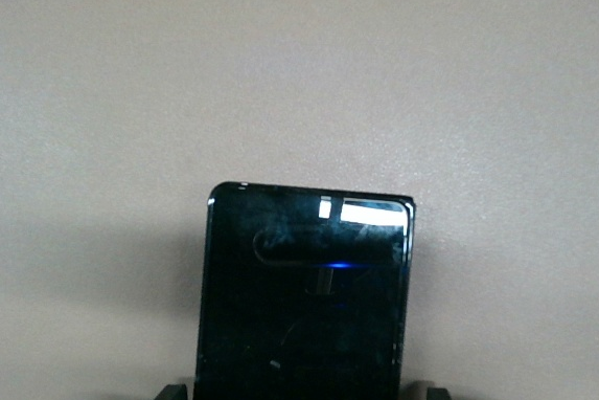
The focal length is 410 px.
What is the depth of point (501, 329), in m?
0.149
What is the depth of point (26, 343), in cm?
15.4
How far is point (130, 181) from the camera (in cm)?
15.0
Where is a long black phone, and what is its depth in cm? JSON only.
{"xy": [305, 286], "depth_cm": 12.8}
